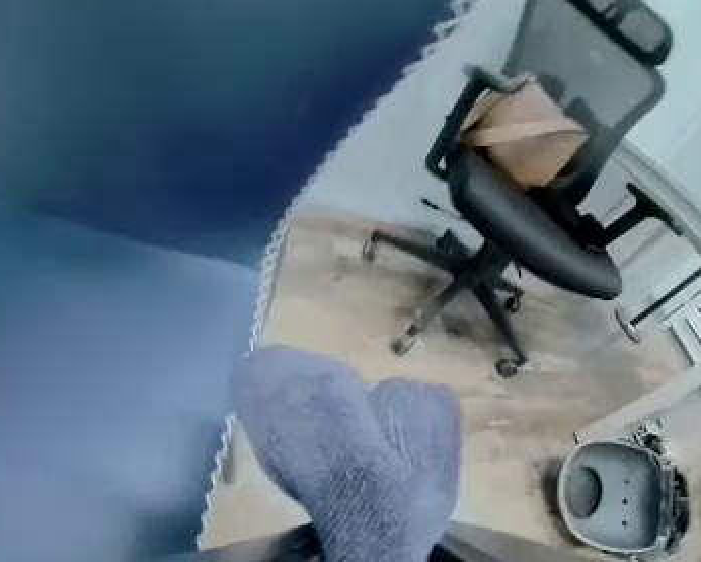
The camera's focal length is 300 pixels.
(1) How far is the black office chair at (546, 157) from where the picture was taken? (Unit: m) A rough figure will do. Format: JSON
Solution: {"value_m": 0.71}
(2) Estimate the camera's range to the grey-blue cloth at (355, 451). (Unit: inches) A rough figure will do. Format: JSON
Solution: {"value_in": 3}
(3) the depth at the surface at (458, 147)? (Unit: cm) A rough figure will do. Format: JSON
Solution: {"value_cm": 72}
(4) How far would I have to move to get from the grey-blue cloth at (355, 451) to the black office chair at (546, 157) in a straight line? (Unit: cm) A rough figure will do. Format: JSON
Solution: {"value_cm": 89}
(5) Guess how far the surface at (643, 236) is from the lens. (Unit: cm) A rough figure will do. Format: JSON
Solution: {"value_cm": 132}
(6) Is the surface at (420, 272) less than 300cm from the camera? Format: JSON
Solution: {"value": true}
